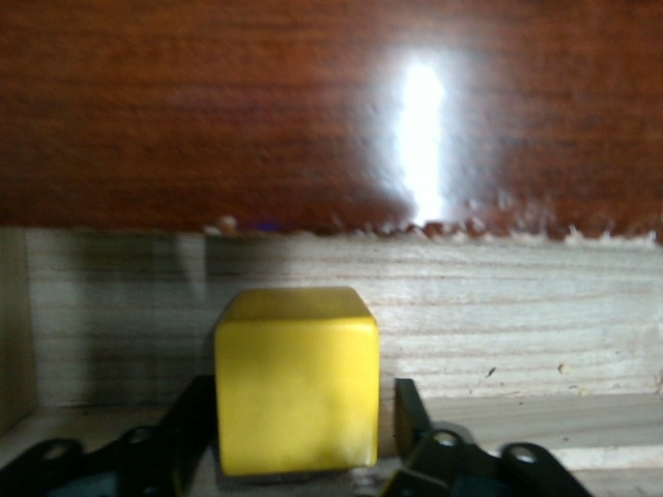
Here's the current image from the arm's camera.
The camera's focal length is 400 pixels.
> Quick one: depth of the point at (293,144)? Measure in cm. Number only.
7.6
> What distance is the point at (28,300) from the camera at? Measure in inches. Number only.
6.1
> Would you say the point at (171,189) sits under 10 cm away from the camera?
yep
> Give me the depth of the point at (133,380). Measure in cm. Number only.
16.2
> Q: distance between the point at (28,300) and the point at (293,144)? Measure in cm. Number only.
14.2
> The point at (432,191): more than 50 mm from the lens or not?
yep
